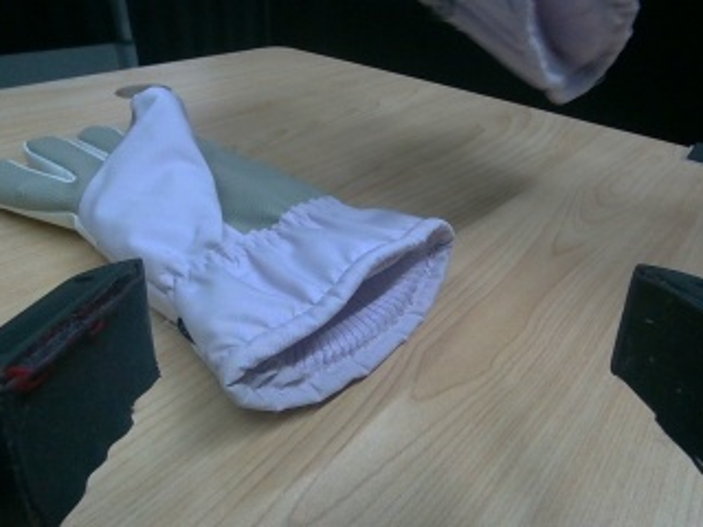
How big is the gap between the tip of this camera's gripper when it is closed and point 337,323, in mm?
59

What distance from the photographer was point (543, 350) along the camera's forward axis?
0.621 ft

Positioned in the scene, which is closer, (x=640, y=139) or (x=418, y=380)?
(x=418, y=380)

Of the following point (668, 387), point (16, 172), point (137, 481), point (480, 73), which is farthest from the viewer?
point (480, 73)

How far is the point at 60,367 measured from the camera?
0.061m

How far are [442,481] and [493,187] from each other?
0.700 feet

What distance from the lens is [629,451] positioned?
0.153m

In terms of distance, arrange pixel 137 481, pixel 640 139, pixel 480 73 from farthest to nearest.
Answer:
pixel 480 73
pixel 640 139
pixel 137 481

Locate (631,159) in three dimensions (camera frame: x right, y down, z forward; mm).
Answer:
(211, -79, 364)

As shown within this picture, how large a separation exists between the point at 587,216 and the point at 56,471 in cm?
29.1

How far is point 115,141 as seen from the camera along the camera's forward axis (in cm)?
27.3

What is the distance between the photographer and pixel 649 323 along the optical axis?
84 millimetres

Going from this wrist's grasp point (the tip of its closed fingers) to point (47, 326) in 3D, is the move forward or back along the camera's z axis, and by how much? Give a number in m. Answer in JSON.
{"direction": "back", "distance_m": 0.050}

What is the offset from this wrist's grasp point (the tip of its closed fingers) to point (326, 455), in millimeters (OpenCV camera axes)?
(-14, 51, 31)

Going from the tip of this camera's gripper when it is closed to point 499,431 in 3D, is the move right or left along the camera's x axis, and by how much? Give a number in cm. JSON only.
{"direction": "right", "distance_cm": 4.2}

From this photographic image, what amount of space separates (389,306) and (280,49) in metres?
0.546

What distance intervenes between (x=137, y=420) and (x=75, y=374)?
0.096m

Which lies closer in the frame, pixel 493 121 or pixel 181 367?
pixel 181 367

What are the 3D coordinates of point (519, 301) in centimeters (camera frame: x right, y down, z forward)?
(7.4, 1.7, 21.4)

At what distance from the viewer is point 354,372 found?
168 mm

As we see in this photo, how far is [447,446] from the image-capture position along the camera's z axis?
150 mm

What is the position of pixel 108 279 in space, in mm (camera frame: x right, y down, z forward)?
(-40, 3, 78)

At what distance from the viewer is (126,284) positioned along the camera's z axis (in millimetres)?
79

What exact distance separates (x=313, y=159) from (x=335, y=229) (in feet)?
0.514

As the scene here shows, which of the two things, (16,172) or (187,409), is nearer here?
(187,409)

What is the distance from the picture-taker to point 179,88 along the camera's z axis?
0.456 m

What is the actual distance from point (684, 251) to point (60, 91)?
1.647 feet
